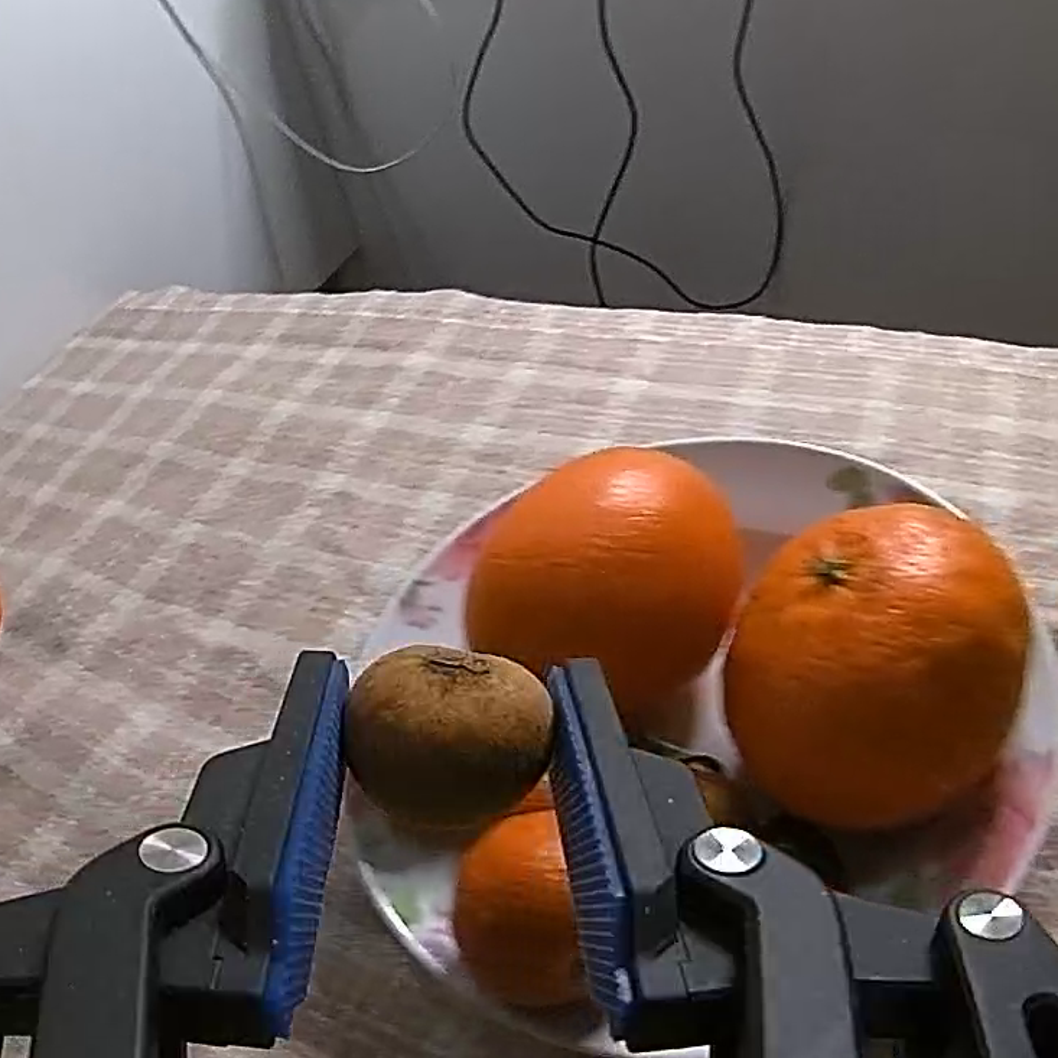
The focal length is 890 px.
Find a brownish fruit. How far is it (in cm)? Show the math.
Position in the image: (443, 733)
Edge pixels: (346, 724), (548, 758)
Apparent span = √((548 − 346)² + (758 − 724)²) = 205 px
Physical span ≈ 2.6 cm
Distance from the camera = focal length × physical span / apparent span = 890 × 2.6 / 205 = 11.3 cm
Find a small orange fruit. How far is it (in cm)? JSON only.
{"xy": [876, 656], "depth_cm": 15.5}
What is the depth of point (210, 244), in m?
0.656
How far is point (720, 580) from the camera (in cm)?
20.2
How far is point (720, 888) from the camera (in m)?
0.074
